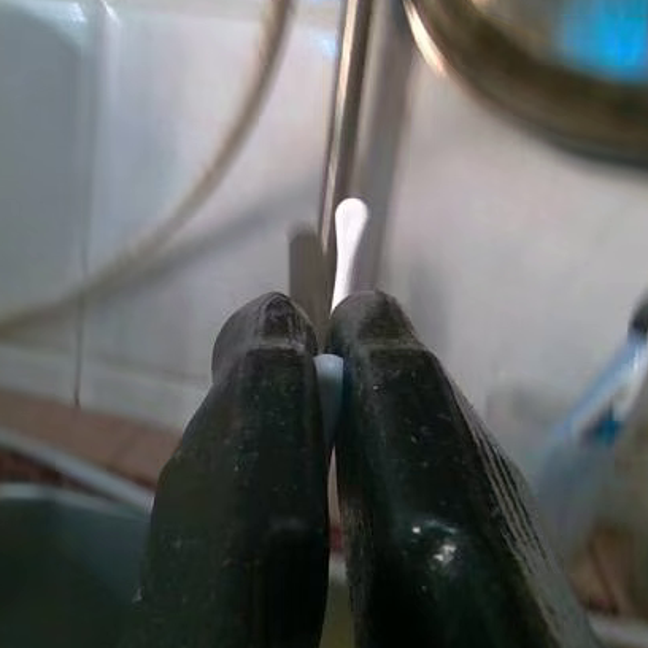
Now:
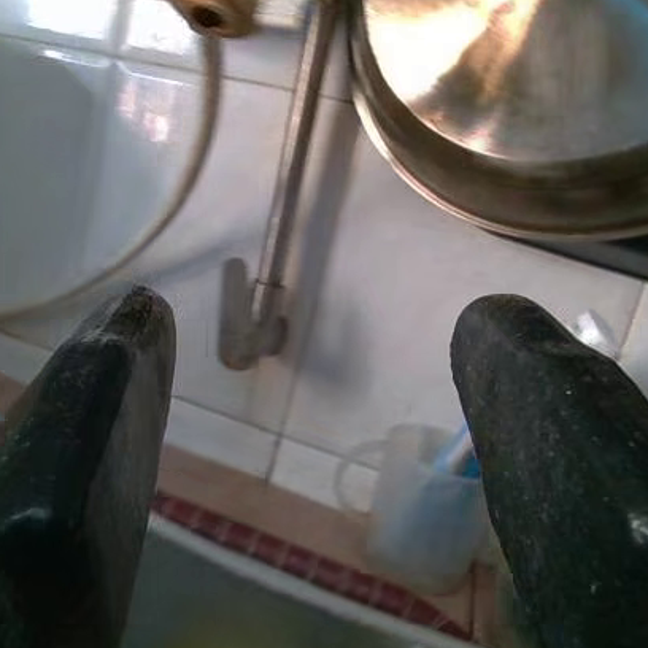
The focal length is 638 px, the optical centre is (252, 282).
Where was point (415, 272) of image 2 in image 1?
[490, 215]
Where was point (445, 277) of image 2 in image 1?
[526, 217]
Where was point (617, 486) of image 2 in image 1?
on the gripper
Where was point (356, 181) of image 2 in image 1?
[414, 119]
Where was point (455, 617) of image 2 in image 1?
[593, 591]
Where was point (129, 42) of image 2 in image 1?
out of view
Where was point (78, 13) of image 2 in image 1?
out of view
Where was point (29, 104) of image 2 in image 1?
out of view
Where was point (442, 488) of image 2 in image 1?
[570, 452]
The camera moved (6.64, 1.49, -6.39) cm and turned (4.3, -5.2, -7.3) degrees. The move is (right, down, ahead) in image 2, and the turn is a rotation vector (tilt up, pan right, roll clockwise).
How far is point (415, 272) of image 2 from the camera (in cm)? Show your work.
Same point in image 1: (490, 215)
Lens distortion: small
Corrected for the turn = (490, 215) rotated by (-4.3, 5.2, 7.3) degrees = (561, 297)
Shift in x = 561 - 415 = 146 px
Pixels from centre = 561 - 252 = 309 px
Depth = (focal length × move right - pixels from centre × move ahead) / shift = (638 × 6.64 - 309 × (-6.39)) / 146 = (4236.32 - (-1974.51)) / 146 = 6210.83 / 146 = 42.5 cm
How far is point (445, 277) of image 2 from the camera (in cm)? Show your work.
Same point in image 1: (526, 217)
Lens distortion: small
Corrected for the turn = (526, 217) rotated by (-4.3, 5.2, 7.3) degrees = (600, 304)
Shift in x = 600 - 445 = 155 px
Pixels from centre = 600 - 252 = 348 px
Depth = (focal length × move right - pixels from centre × move ahead) / shift = (638 × 6.64 - 348 × (-6.39)) / 155 = (4236.32 - (-2223.72)) / 155 = 6460.04 / 155 = 41.7 cm
